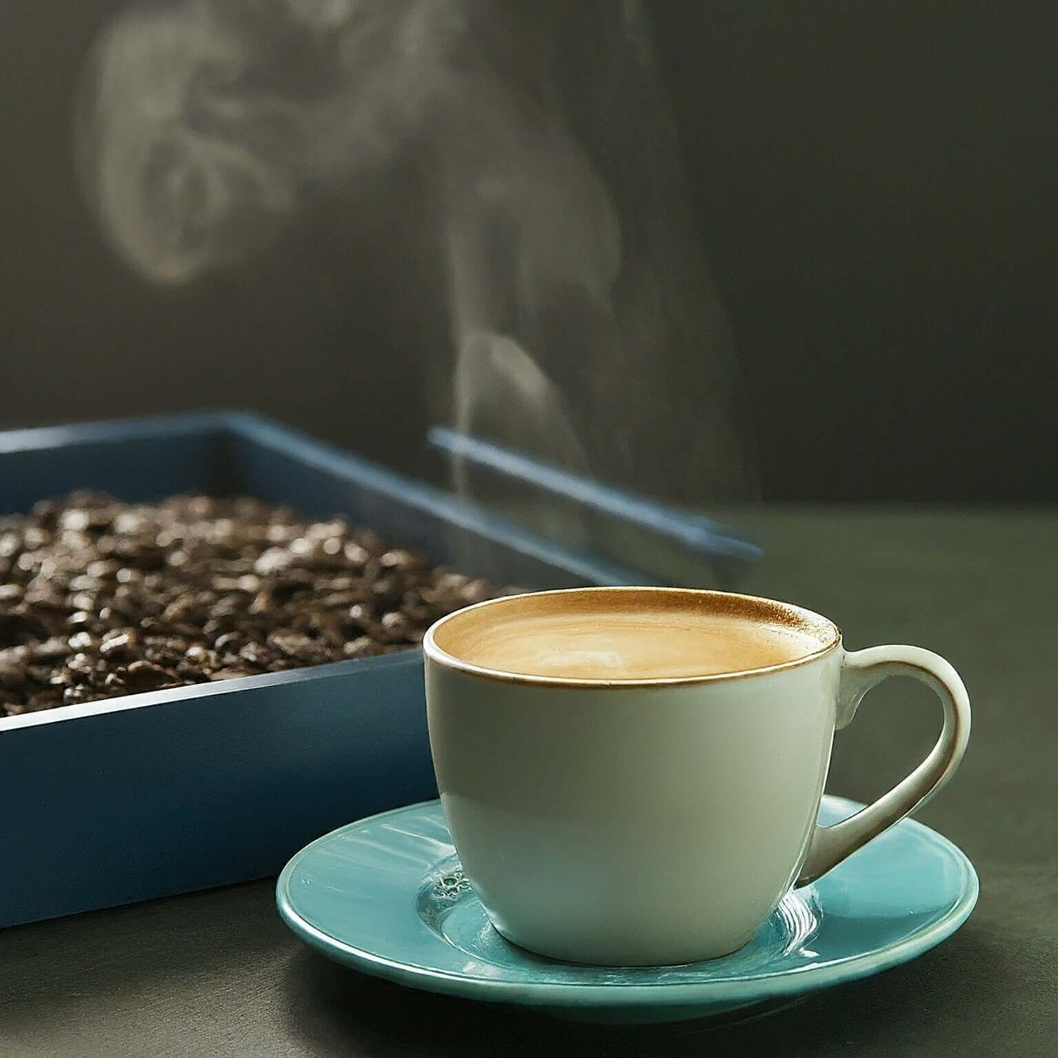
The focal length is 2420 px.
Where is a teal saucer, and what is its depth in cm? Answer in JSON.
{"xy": [461, 955], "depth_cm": 51.7}
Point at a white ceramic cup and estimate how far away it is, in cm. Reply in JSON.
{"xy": [656, 783], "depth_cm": 49.8}
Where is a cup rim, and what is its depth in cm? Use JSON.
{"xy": [724, 598], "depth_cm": 56.5}
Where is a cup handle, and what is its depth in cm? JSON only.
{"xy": [919, 778], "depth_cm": 52.5}
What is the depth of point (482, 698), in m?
0.506
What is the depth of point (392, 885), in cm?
55.5
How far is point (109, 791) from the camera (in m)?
0.584
